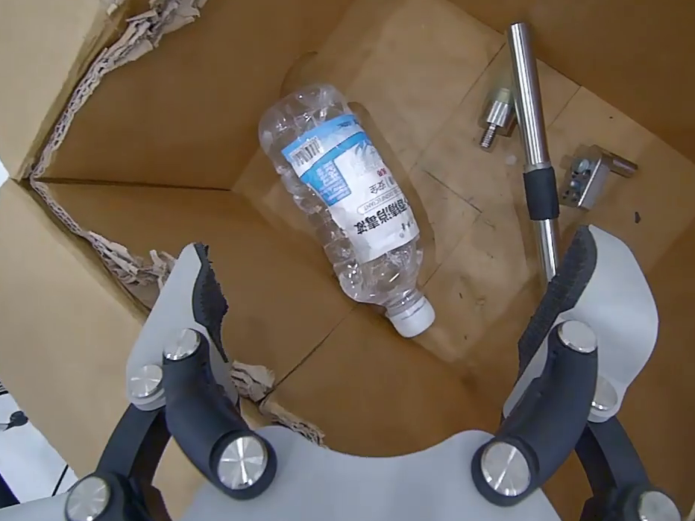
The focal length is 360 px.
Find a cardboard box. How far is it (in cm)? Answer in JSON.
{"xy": [118, 42], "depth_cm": 15.4}
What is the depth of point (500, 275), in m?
0.263
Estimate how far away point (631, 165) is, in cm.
23.4
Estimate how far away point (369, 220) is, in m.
0.226
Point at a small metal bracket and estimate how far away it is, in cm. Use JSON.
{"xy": [591, 165], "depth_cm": 23.1}
